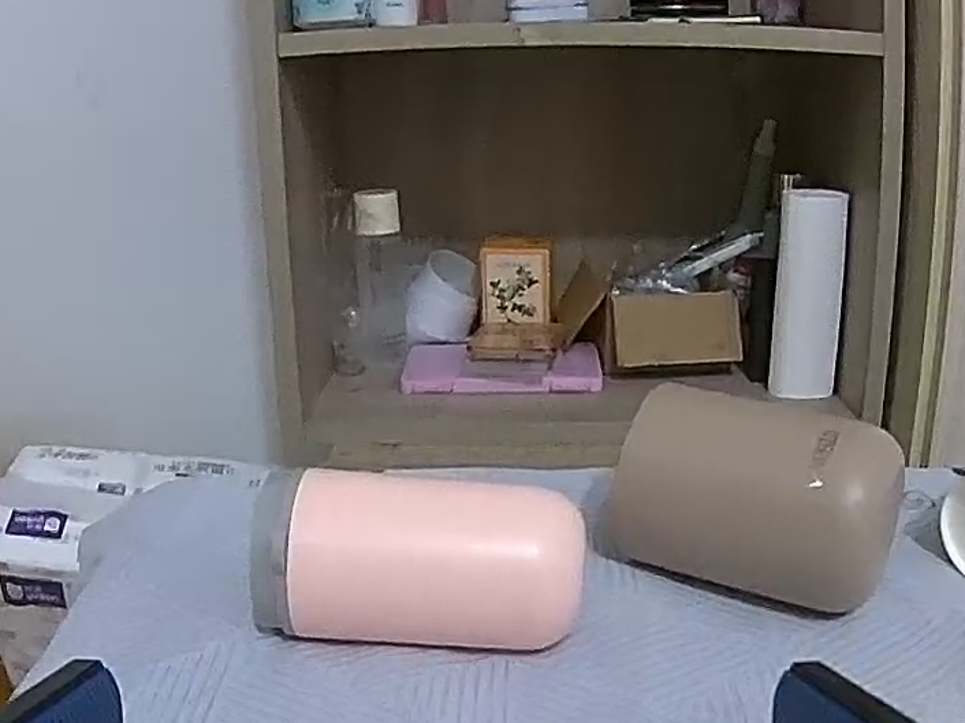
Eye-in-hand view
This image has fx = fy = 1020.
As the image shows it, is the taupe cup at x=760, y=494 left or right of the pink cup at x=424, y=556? right
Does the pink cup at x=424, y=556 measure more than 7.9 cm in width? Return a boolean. false
